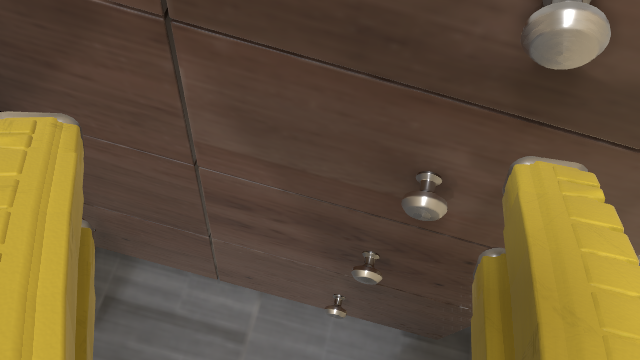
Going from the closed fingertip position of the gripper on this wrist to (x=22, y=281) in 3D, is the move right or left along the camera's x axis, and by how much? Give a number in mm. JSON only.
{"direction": "left", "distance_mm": 38}

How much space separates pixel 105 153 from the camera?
21.08 inches

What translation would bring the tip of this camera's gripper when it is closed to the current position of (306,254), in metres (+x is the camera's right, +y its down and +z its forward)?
(-0.010, 0.084, 0.527)

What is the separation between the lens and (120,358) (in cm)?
92.5

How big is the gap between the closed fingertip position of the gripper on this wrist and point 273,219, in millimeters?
446

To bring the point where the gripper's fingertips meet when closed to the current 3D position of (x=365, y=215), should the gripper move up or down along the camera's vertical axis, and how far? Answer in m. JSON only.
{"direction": "down", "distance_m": 0.025}

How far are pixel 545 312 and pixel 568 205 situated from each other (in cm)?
3.7

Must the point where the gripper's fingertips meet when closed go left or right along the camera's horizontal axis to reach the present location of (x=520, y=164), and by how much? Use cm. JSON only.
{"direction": "right", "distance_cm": 5.7}

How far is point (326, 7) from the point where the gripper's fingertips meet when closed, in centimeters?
16.7

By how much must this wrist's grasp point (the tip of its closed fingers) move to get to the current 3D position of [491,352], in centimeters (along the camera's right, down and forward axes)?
(4.5, 3.1, -2.4)

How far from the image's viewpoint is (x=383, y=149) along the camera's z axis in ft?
1.304

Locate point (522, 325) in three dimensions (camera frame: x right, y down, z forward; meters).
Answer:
(0.036, 0.026, 0.098)

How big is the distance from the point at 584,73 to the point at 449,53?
6.8cm

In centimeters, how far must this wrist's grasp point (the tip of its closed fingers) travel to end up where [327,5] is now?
16.6

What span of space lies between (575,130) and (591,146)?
0.065 ft

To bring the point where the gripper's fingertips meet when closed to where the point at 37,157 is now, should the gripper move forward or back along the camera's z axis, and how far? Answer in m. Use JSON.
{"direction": "back", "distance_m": 0.035}

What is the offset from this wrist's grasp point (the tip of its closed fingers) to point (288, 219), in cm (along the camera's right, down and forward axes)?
(-2.7, 3.4, 43.1)

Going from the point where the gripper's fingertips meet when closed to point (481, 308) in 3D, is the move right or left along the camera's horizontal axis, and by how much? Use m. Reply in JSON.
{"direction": "right", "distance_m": 0.047}

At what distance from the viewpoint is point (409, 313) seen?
2.667 ft

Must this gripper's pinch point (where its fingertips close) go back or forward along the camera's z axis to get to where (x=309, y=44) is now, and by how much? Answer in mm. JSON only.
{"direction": "forward", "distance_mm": 165}
